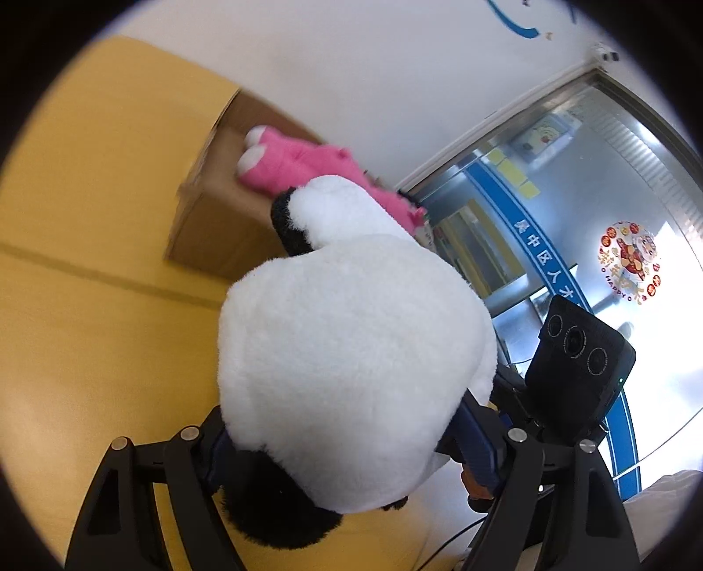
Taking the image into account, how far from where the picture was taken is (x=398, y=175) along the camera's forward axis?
3.481 feet

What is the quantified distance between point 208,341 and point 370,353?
163mm

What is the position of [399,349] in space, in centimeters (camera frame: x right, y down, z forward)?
(1.5, 1.5, 8.8)

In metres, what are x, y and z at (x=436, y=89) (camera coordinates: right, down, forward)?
(0.299, -0.772, 0.712)

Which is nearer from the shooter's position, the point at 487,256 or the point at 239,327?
the point at 239,327

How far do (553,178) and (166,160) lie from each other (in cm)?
120.2

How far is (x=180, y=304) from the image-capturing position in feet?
0.612

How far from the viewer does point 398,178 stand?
108.0cm

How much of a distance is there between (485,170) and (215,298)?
3.858 ft

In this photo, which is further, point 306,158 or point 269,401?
point 306,158

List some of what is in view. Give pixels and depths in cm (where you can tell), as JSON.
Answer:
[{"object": "yellow wooden desk", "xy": [88, 308]}, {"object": "large white-and-black plush panda", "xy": [352, 352], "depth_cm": 8.6}]

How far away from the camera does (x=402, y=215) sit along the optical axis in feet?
1.505

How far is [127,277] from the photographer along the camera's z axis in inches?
6.07

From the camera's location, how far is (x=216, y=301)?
21.7 centimetres

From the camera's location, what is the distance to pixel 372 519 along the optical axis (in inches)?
8.15

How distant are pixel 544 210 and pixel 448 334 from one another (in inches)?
41.26

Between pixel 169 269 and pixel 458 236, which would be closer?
pixel 169 269

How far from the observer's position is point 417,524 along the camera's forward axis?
0.788ft
